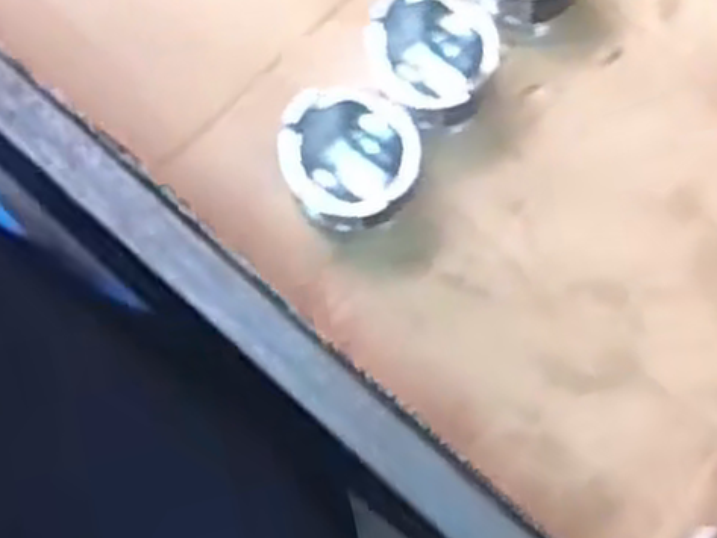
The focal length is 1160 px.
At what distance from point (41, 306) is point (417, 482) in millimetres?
228

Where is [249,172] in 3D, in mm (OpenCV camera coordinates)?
(-72, -67, 802)

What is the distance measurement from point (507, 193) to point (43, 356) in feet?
1.14

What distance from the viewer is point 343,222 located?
0.76 m

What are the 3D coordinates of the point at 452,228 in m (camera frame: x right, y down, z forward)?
(0.065, -0.028, 0.791)

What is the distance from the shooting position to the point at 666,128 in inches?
30.88

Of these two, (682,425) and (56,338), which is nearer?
(56,338)

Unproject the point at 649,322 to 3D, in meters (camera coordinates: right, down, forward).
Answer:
(0.198, 0.037, 0.775)

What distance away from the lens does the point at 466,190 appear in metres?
0.80

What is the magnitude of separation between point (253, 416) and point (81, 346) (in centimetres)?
8.5

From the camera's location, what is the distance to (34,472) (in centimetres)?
55.1

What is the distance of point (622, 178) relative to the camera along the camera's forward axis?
0.78 meters

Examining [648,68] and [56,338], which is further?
[648,68]

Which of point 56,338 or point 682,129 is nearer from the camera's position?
point 56,338

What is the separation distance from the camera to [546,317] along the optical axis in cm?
77.5

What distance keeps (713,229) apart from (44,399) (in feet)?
1.46

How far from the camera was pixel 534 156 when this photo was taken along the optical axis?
0.80 m

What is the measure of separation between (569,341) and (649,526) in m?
0.13

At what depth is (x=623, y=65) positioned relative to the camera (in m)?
0.80

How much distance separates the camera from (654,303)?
0.78m

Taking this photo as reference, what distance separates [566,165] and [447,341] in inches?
5.72
